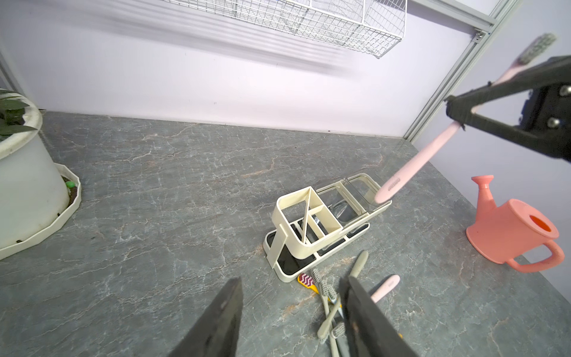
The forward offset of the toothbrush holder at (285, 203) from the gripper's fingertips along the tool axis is 0.195 meters.
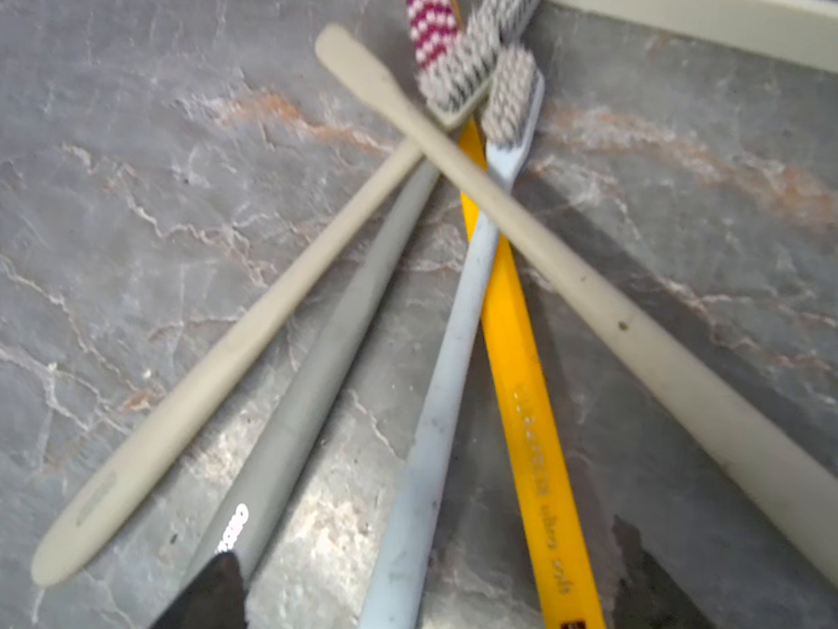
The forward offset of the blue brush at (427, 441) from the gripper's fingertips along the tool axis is 0.039 meters.
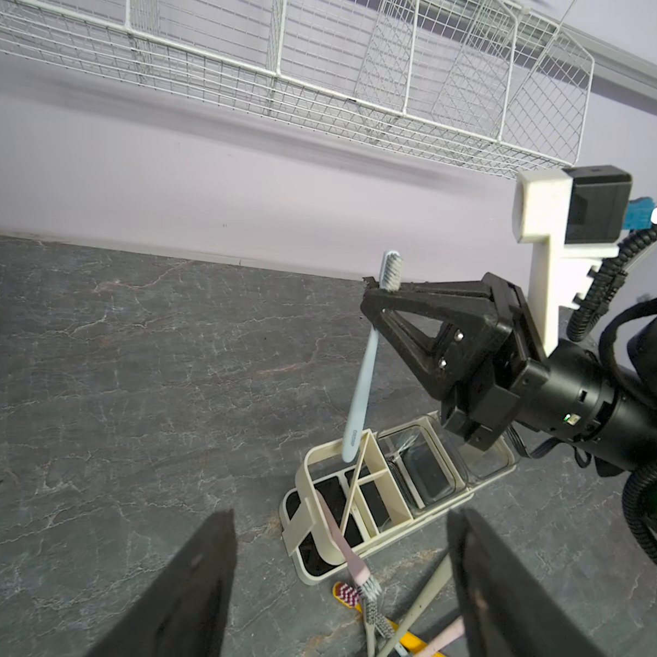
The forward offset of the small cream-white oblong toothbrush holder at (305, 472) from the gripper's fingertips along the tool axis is 0.154 meters.
